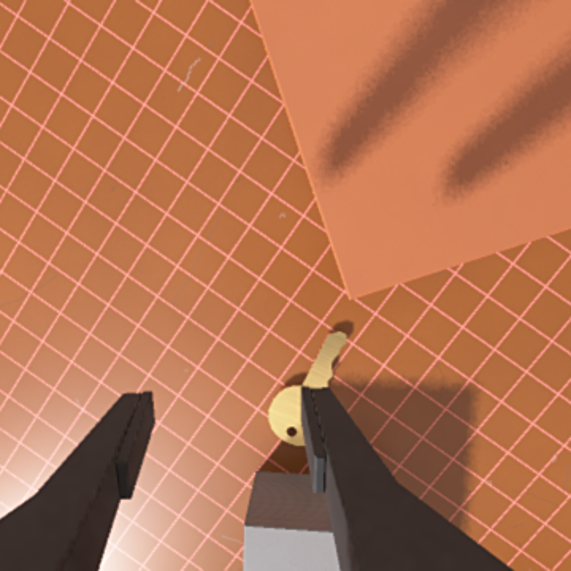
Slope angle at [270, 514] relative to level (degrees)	90
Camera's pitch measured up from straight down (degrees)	8
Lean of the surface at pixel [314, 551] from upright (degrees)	90
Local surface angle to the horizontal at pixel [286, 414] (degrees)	0
